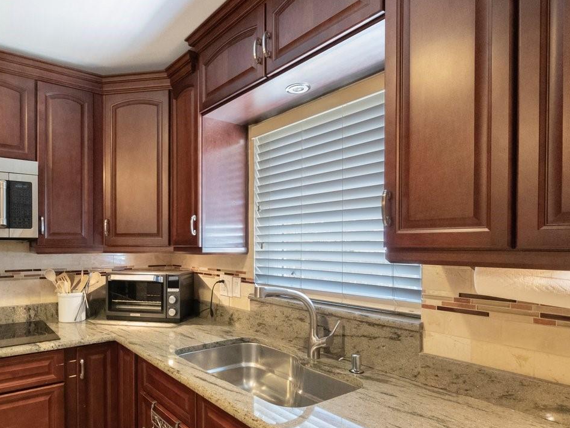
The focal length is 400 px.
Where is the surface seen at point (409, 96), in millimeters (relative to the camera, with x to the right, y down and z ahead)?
(306, -298, 1147)

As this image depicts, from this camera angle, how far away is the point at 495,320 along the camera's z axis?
1.28 m

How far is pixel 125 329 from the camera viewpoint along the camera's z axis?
2.00 metres

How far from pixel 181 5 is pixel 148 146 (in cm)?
79

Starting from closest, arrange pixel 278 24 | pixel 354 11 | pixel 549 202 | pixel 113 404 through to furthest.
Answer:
1. pixel 549 202
2. pixel 354 11
3. pixel 278 24
4. pixel 113 404

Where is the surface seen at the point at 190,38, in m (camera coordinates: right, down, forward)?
(-0.47, -0.84, 1.96)

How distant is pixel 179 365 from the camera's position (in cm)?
145

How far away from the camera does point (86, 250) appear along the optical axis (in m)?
2.14

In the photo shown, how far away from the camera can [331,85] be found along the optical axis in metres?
1.77

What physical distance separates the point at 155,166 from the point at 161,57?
22.9 inches

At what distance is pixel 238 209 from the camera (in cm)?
220

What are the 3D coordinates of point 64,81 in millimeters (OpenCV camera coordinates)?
(-1233, -736, 2127)

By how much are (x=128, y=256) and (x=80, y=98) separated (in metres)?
1.03

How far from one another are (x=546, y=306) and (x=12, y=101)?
94.2 inches

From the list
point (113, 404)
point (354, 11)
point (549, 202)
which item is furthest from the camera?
point (113, 404)

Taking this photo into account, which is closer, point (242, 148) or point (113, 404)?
point (113, 404)

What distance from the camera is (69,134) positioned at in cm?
213

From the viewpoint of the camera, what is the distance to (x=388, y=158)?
1.19m

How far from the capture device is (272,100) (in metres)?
1.87

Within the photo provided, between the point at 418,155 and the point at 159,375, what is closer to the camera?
the point at 418,155

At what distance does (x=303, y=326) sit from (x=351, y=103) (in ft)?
3.18

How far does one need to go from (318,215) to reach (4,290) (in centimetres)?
182
